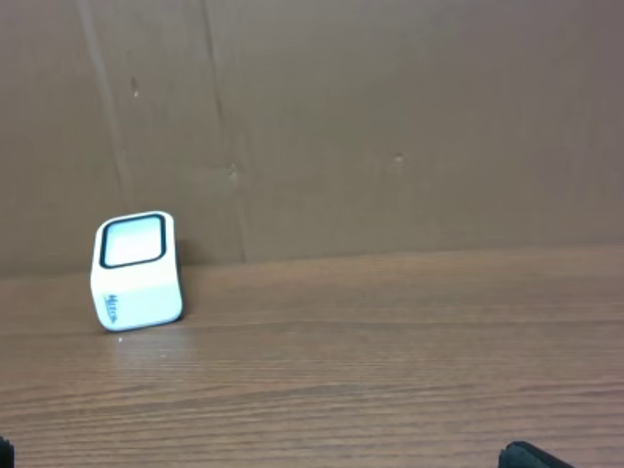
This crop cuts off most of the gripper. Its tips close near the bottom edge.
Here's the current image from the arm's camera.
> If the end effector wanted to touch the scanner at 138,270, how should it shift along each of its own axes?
0.121 m left / 0.134 m down / 0.401 m forward
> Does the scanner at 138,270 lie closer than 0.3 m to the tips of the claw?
no
